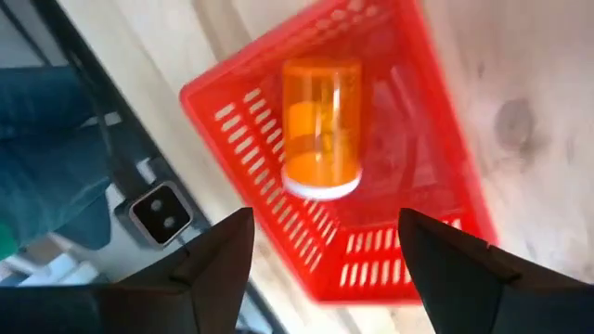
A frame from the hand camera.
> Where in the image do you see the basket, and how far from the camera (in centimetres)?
(277,200), 18 cm
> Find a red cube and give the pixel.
No red cube in view
